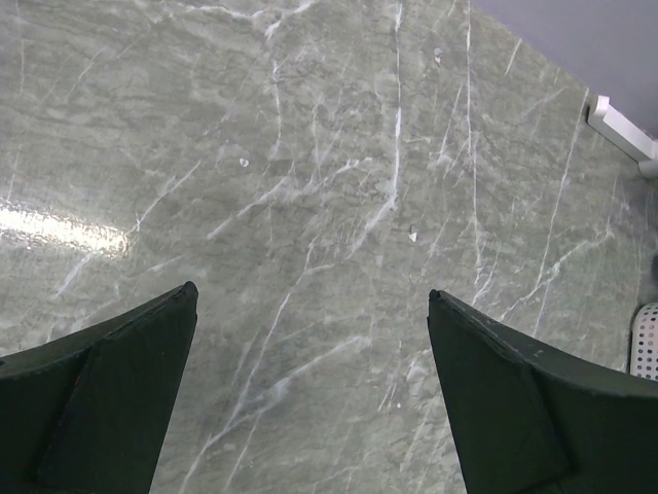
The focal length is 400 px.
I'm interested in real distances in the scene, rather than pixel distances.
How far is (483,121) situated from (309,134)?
225 mm

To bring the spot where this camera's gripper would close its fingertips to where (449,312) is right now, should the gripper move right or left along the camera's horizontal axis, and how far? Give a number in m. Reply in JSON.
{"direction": "right", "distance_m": 0.044}

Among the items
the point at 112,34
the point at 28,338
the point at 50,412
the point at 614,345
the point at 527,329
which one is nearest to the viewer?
the point at 50,412

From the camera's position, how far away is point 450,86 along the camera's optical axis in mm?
432

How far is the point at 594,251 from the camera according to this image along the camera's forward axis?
21.49 inches

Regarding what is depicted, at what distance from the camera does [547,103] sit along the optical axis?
51.5 centimetres

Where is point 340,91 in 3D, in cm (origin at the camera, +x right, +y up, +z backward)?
(1.2, 14.4, -36.4)

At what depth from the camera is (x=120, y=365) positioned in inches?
3.78

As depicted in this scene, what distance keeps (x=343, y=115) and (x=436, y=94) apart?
12.2 cm

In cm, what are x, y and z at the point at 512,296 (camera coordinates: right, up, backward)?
(21.1, -5.4, -45.8)

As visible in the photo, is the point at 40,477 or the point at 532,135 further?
the point at 532,135

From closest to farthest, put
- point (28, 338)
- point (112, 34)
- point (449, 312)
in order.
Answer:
point (449, 312), point (28, 338), point (112, 34)

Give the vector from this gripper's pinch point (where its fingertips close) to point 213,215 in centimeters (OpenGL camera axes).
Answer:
(-8.0, 4.3, -15.3)

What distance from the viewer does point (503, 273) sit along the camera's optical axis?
0.452 meters

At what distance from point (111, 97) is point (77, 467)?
263 millimetres

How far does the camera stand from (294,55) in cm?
34.4

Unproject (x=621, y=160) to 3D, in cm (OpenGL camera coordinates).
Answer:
(44.0, 13.4, -59.6)

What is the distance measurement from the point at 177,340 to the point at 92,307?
6.55 inches

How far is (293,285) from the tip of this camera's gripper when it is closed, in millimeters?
182

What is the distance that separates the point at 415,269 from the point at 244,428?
0.209 meters

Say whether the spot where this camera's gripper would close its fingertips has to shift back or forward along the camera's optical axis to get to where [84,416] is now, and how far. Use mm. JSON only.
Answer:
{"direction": "back", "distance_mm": 67}

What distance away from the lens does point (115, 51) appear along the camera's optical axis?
27.7 cm

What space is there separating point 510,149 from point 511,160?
12 millimetres

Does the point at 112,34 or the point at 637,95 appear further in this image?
the point at 637,95

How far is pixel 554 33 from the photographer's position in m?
0.484

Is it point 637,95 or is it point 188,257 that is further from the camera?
point 637,95

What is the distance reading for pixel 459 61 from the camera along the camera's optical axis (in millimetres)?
441
